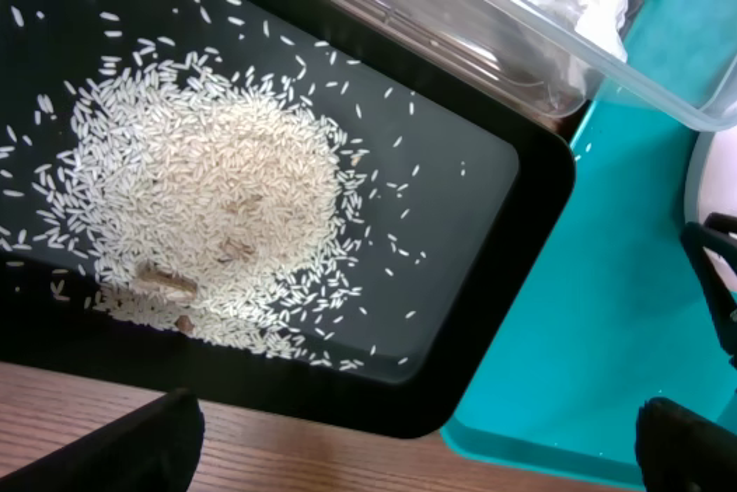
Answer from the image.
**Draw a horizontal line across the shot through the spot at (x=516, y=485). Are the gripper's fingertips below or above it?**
above

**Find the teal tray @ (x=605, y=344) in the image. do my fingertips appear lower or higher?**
lower

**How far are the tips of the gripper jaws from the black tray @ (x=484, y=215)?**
~19.0 centimetres

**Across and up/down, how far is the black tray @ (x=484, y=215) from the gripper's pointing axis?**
right: 3.7 centimetres, down: 2.7 centimetres

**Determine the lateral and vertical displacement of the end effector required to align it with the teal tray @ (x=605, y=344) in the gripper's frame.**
right: 13.7 centimetres, down: 13.7 centimetres

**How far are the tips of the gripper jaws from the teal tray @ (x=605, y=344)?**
~28.1 centimetres

